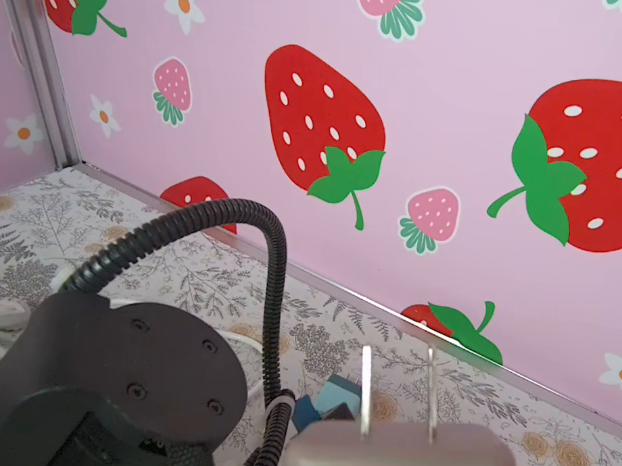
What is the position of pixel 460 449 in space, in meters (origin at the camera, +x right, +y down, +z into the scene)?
(0.026, 0.035, 0.074)

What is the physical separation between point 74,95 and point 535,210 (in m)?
0.738

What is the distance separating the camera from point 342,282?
664 mm

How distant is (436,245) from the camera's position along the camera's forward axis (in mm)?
547

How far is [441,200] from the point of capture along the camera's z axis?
1.701ft

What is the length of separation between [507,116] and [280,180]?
0.323m

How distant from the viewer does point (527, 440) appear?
0.457 m

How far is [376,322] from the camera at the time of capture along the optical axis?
1.930 feet

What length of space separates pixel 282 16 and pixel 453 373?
17.41 inches

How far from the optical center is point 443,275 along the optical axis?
0.559 meters

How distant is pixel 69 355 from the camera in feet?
0.495

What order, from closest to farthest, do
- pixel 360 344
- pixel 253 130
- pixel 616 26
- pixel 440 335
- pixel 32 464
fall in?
pixel 32 464
pixel 616 26
pixel 360 344
pixel 440 335
pixel 253 130

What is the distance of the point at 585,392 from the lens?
504 millimetres

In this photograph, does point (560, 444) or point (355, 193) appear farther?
point (355, 193)

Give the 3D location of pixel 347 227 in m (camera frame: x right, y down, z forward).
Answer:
(0.054, -0.007, 0.617)

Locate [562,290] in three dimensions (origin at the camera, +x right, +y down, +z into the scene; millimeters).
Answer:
(286, 61, 472)

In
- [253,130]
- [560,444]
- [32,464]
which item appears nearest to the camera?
[32,464]

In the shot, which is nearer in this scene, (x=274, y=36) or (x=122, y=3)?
(x=274, y=36)

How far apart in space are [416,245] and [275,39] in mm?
288

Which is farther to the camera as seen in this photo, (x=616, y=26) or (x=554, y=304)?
(x=554, y=304)

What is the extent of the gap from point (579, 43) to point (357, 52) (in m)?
0.232

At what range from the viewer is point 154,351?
0.171 m

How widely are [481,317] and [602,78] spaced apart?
0.973ft
